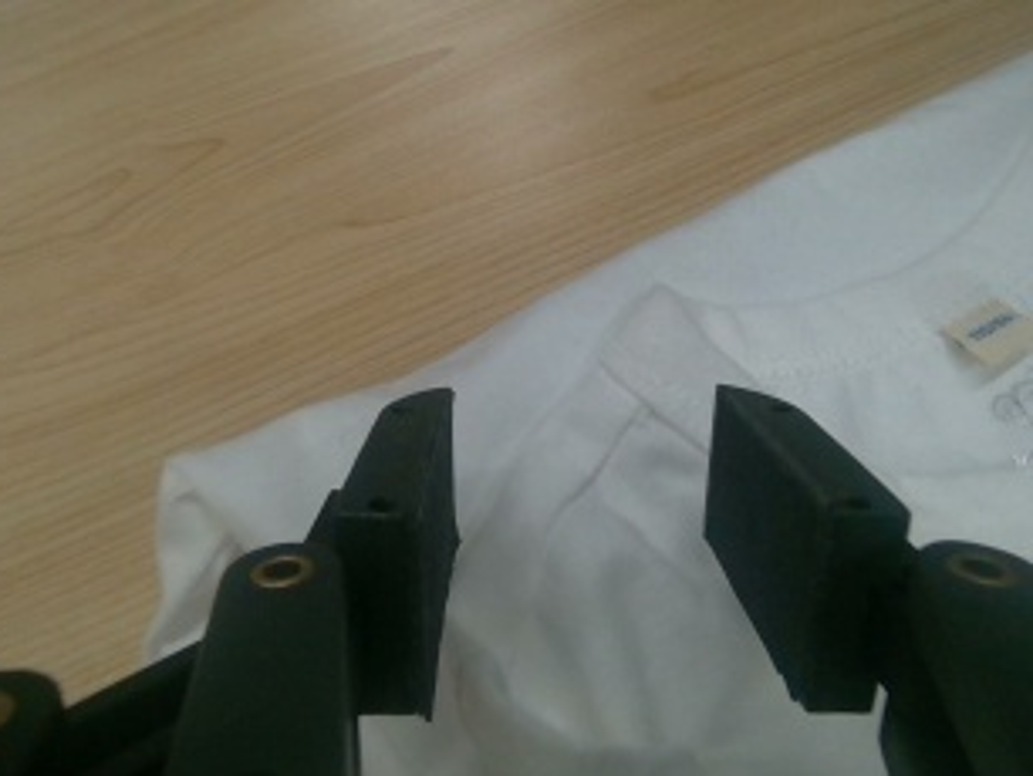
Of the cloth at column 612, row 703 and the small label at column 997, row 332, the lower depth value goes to the cloth.
